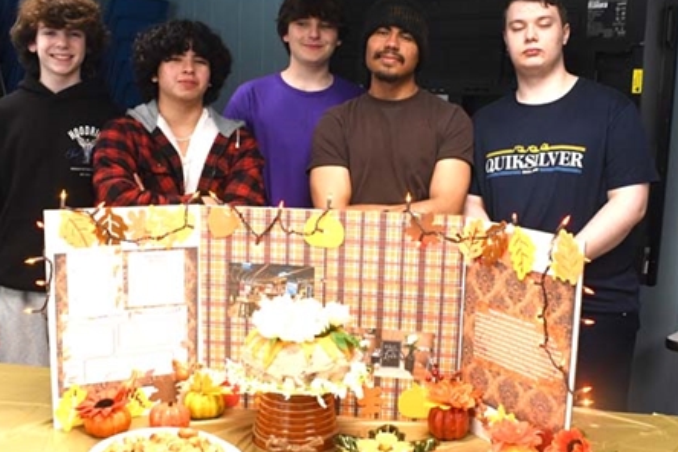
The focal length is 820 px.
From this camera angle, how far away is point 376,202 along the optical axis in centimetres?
218

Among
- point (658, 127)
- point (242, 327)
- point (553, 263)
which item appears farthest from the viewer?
point (658, 127)

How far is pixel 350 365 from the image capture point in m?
1.52

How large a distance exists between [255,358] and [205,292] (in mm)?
302

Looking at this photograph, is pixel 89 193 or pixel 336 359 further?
pixel 89 193

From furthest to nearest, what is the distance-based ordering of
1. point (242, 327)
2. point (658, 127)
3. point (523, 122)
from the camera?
1. point (658, 127)
2. point (523, 122)
3. point (242, 327)

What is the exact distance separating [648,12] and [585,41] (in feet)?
0.81

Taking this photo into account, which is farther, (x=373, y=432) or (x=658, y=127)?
(x=658, y=127)

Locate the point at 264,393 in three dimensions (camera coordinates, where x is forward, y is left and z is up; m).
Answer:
(1.55, 0.14, -0.32)

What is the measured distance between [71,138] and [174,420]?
1122 millimetres

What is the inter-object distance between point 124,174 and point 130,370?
1.81 ft

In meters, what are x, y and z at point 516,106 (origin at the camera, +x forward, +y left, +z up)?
(2.24, -0.49, 0.33)

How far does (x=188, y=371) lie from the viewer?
1.77 metres

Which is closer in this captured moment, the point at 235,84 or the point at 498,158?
the point at 498,158

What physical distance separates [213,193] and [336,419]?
2.21 feet

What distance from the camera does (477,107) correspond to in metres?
3.41

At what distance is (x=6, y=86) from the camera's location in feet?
12.8

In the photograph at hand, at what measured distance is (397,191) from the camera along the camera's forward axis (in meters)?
2.17

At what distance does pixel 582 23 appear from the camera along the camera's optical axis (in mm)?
3047

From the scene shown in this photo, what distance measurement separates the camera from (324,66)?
2572 mm

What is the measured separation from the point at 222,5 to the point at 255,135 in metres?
2.26

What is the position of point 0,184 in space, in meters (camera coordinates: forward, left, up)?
(2.48, 1.01, 0.12)

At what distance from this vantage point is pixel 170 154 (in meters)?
2.14
